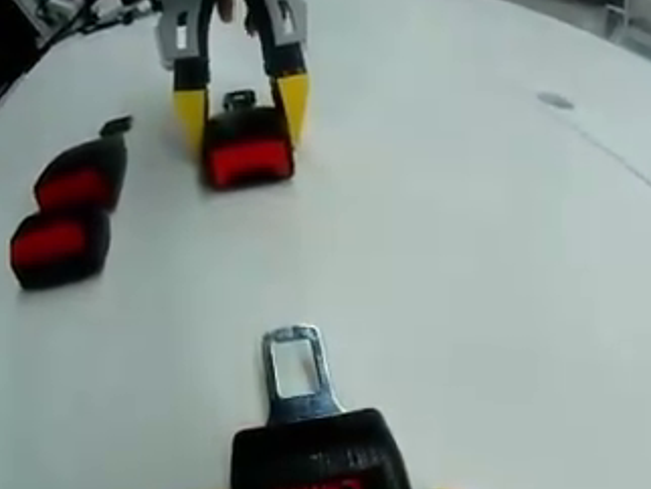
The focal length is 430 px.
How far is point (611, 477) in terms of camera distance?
113 millimetres

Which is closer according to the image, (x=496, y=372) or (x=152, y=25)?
(x=496, y=372)

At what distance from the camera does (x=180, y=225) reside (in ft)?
0.75

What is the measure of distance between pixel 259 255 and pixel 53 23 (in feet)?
3.74

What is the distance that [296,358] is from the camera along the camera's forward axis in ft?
0.52

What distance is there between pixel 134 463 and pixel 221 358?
0.177ft

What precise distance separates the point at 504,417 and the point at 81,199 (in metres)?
0.24

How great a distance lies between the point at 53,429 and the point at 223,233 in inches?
5.05

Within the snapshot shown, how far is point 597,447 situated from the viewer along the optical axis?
0.12 metres

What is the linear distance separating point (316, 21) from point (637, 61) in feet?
2.07

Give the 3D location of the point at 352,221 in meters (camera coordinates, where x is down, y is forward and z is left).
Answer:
(-0.012, 0.223, -0.014)

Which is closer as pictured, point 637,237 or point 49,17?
point 637,237

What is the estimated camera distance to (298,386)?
0.486 feet

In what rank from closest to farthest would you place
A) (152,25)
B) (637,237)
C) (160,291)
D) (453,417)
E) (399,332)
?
(453,417) < (399,332) < (160,291) < (637,237) < (152,25)

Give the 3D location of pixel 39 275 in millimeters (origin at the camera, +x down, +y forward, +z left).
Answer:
(10, 180, 142)

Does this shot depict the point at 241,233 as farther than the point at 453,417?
Yes

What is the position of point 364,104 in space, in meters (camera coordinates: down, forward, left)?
(-0.118, 0.344, -0.033)

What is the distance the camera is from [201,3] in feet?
0.78

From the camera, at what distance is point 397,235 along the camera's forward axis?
21.3cm

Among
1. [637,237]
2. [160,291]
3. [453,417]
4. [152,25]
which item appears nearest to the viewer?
[453,417]

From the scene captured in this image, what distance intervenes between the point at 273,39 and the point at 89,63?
528 mm

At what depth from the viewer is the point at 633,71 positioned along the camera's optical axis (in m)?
0.55

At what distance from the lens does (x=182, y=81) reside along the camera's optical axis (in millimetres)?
244
